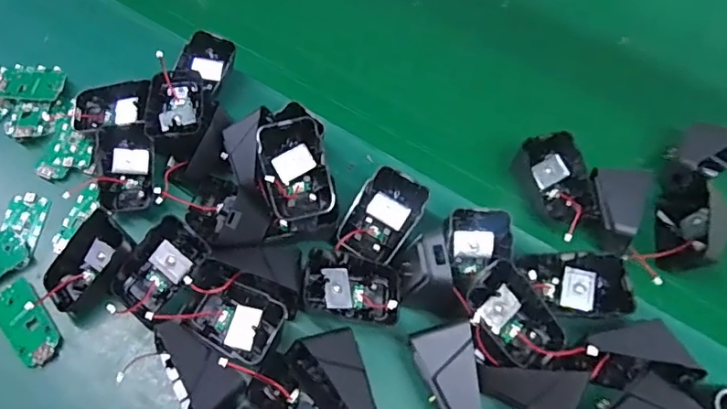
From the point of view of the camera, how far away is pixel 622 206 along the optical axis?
0.44 metres

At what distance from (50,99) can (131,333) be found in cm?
22.8

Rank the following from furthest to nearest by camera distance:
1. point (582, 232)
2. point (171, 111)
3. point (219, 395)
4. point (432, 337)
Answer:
point (582, 232), point (171, 111), point (432, 337), point (219, 395)

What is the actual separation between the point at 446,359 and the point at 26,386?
0.28 meters

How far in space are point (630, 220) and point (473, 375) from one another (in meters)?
0.18

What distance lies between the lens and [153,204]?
39.2cm

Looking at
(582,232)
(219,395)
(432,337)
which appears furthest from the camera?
(582,232)

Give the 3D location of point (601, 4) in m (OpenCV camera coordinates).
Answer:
(0.275, -0.242, 0.680)

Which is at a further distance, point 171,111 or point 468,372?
point 171,111

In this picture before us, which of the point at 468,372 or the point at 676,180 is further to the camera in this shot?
the point at 676,180

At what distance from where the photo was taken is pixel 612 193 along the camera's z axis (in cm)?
45.3

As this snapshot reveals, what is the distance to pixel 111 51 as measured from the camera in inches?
18.25

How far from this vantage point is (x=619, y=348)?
15.07 inches

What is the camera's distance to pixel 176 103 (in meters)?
0.42

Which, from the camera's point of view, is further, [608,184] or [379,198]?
[608,184]

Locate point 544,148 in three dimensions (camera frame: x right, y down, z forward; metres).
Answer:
(0.141, -0.047, 0.463)

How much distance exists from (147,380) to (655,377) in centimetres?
32.5

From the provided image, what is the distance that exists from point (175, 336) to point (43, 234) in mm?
147

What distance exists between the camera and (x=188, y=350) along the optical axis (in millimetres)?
332

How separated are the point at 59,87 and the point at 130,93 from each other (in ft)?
0.24

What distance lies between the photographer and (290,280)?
0.36 meters

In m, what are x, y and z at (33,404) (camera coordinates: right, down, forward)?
(-0.220, 0.134, 0.329)

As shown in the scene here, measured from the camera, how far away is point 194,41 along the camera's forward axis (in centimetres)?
44.3
